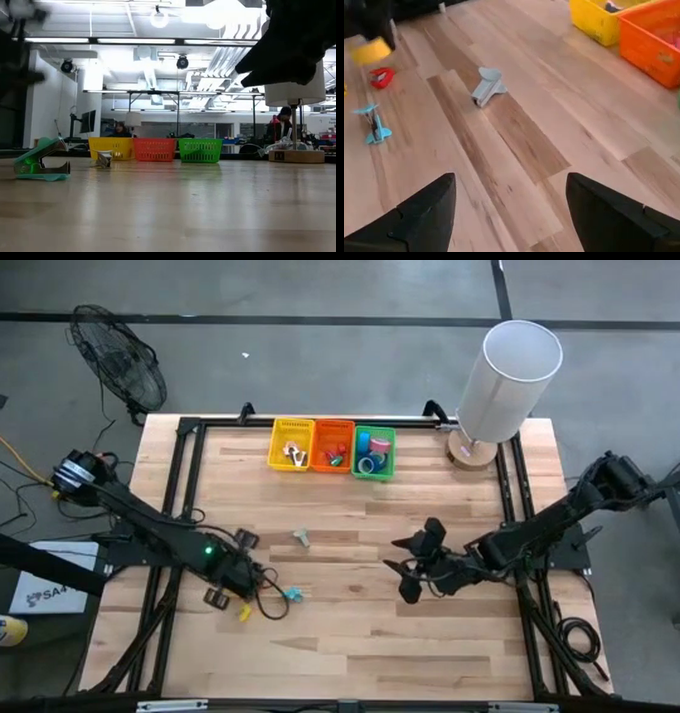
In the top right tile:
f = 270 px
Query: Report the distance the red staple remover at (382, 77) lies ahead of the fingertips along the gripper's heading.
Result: 12.0 inches.
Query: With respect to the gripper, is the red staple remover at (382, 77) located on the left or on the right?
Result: Left.
